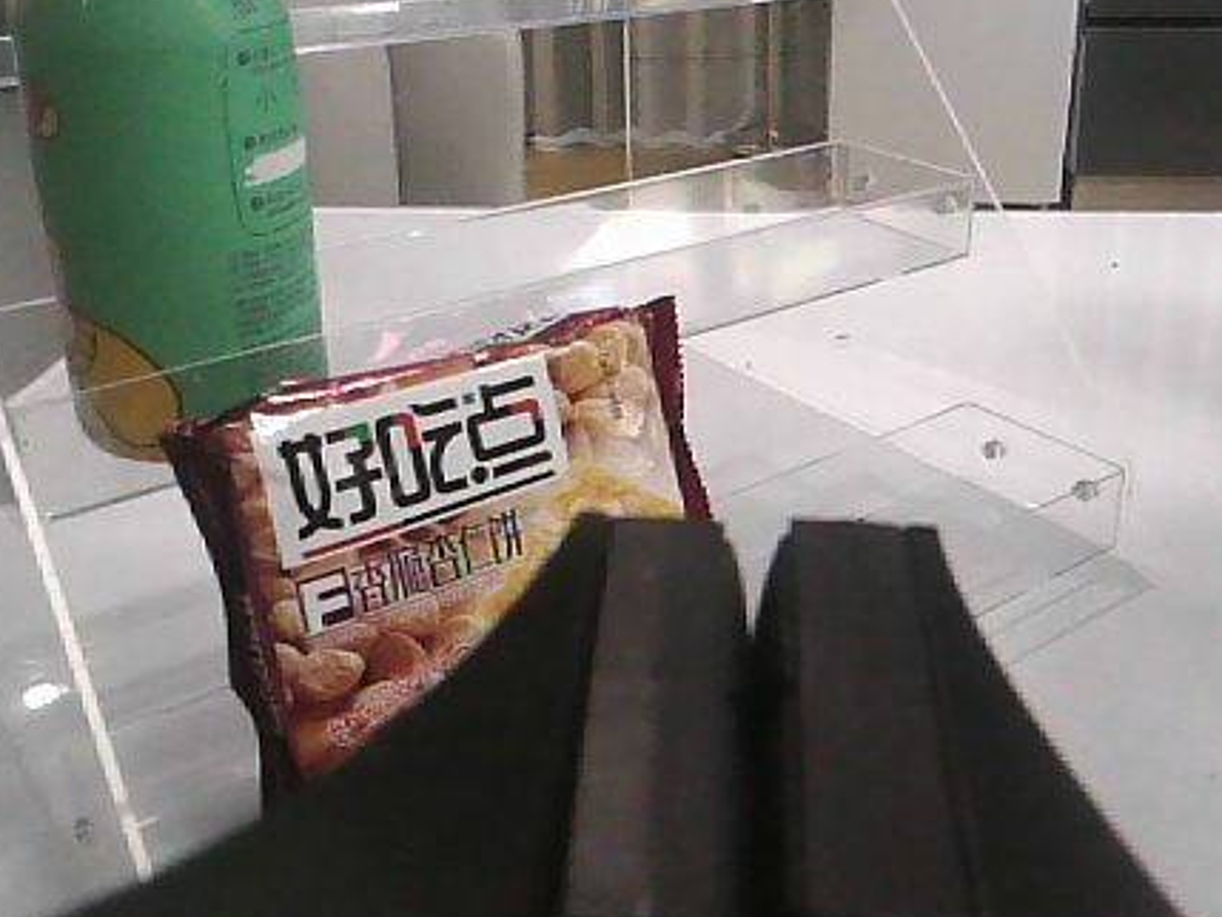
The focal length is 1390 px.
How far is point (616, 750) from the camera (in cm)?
8.3
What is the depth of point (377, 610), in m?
0.347
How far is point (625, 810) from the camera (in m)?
0.078
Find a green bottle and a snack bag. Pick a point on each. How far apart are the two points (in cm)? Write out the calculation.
Green bottle: at (158, 29), depth ≈ 33.3 cm
Snack bag: at (377, 508), depth ≈ 34.8 cm
Difference across the image ≈ 12.5 cm
Depth difference = 34.8 - 33.3 = 1.5 cm
Distance = √(difference across the image² + depth difference²) = √(12.5² + 1.5²) = 12.6 cm
